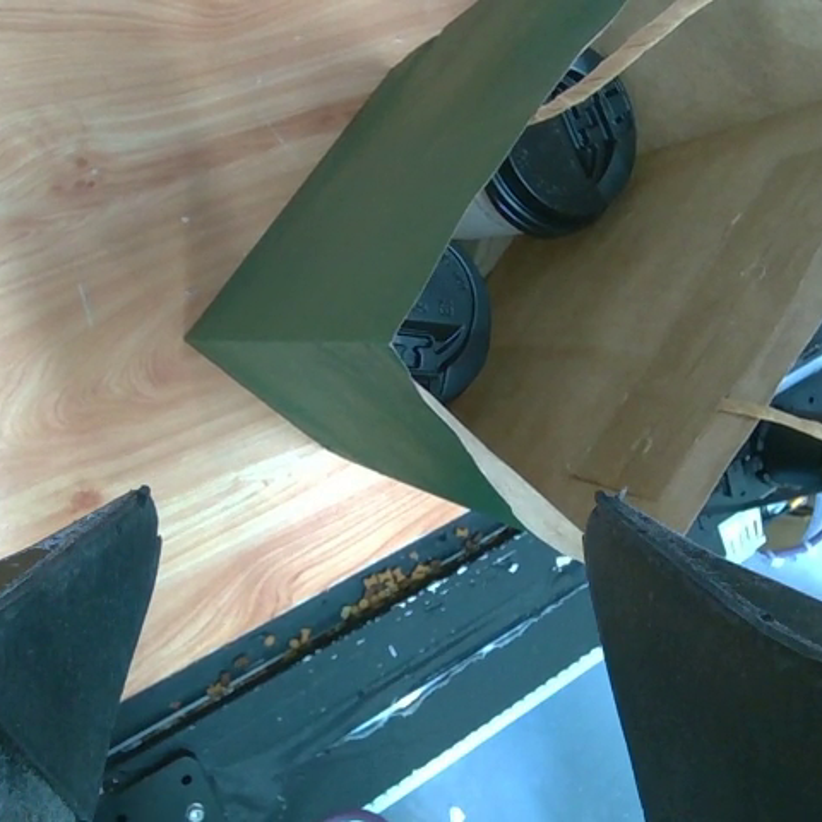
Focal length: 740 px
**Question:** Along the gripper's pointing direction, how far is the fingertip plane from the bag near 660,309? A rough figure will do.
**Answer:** 13cm forward.

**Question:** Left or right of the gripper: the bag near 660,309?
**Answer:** Right, no doubt.

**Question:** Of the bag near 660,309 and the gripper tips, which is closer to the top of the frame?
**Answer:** The bag near 660,309 is nearer the top of the frame than the gripper tips.

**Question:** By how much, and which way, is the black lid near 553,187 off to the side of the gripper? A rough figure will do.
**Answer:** Should be 8cm right.

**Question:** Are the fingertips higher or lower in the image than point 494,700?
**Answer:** In the image, the fingertips appear higher than point 494,700.

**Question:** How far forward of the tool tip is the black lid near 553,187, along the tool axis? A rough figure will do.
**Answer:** Something like 21cm.

